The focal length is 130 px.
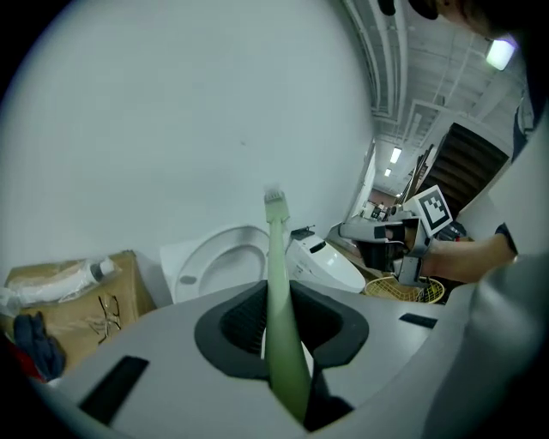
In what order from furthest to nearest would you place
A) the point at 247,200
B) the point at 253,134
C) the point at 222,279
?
the point at 247,200, the point at 253,134, the point at 222,279

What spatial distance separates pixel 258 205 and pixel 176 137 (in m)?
0.443

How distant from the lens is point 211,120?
0.320 metres

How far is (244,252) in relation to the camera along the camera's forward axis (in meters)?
0.373

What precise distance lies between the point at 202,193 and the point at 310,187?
2.542ft

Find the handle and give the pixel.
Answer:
(277, 282)

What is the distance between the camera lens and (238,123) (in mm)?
386

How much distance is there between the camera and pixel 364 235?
186mm

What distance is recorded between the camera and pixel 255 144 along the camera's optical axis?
47.6 centimetres

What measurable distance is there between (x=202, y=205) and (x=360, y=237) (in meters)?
0.472

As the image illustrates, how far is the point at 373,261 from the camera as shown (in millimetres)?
202

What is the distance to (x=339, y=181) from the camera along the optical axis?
143.4 centimetres

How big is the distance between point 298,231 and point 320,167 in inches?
21.75

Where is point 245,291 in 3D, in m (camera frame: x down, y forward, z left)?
(0.054, 0.088, 0.022)

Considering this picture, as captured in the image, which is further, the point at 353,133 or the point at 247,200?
the point at 353,133

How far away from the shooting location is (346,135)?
42.75 inches

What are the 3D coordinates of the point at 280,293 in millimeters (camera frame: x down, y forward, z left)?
(61, 96, -5)

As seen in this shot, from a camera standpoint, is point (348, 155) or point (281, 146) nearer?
point (281, 146)
